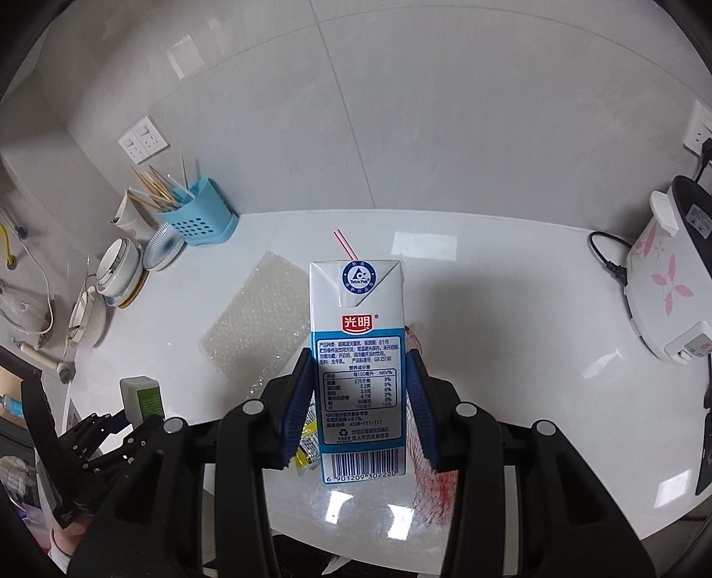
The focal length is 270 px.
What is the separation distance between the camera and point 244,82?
27.9 centimetres

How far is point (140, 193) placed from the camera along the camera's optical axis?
0.550 metres

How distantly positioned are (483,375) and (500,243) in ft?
0.685

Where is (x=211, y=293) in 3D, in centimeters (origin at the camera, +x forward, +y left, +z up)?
(48.5, 30.0, -0.8)

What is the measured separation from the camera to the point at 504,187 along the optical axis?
359 mm

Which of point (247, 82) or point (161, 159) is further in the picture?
point (161, 159)

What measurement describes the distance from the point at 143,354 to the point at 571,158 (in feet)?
2.855

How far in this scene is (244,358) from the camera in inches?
15.65

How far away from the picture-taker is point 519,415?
0.273 metres

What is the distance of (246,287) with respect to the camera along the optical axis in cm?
46.6

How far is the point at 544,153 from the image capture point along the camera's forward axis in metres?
0.280

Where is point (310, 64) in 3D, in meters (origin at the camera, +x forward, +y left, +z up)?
(0.252, 0.065, 0.282)

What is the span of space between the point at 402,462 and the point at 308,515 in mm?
286

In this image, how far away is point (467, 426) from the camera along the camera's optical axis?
6.7cm

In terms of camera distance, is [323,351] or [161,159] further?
[161,159]

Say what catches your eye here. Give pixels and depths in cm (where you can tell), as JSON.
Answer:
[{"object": "white rice cooker", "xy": [664, 276]}, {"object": "blue-and-white milk carton", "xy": [357, 337], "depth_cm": 10.7}]

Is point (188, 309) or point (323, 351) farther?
point (188, 309)

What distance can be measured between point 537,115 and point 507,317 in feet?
0.895
